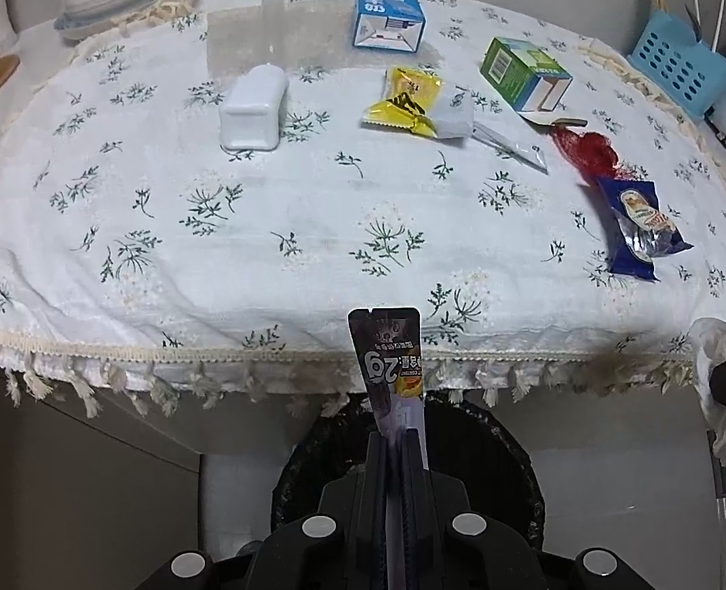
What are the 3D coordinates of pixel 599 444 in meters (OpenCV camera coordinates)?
(0.710, 0.432, 1.051)

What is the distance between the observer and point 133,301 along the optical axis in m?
0.21

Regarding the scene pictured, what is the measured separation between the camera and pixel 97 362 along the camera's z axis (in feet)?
0.73

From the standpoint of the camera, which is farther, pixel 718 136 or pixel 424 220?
pixel 718 136

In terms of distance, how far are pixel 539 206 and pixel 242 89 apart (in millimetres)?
231

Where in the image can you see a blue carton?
[388,17]

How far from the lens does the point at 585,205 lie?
30.1 cm

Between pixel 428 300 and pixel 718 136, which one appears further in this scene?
pixel 718 136

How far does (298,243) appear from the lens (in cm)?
24.7

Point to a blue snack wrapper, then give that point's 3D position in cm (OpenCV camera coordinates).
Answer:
(639, 221), at (20.8, -6.3, 26.6)

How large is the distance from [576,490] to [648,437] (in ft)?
1.18

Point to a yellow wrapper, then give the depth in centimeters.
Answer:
(405, 102), 31.4 centimeters

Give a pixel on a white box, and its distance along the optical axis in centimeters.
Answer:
(256, 109), 25.3 centimeters

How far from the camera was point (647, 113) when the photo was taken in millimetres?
430

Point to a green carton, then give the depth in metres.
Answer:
(524, 72), 0.329 metres

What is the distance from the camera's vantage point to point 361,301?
0.759 ft

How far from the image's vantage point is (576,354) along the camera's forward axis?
263 millimetres

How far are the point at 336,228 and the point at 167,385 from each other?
0.481 ft

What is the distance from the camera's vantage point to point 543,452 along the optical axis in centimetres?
102.6

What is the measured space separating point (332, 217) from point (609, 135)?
32.7cm

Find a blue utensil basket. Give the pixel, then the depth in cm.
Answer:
(680, 65), 42.3 cm

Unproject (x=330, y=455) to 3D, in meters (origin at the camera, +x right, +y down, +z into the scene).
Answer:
(-0.035, 0.161, 0.399)

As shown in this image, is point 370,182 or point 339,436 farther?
point 339,436
